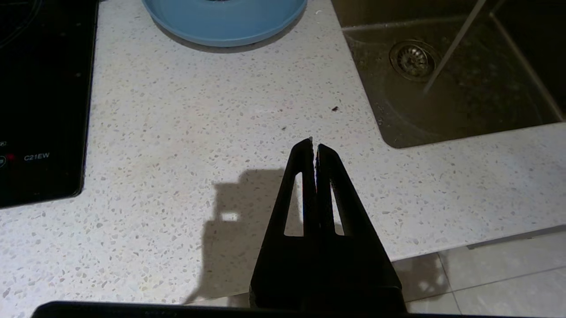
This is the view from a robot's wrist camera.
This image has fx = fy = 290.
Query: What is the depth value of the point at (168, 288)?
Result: 8.5 inches.
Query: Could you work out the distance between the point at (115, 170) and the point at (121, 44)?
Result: 5.7 inches.
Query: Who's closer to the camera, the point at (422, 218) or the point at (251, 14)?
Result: The point at (422, 218).
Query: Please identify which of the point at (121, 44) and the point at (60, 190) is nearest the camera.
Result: The point at (60, 190).
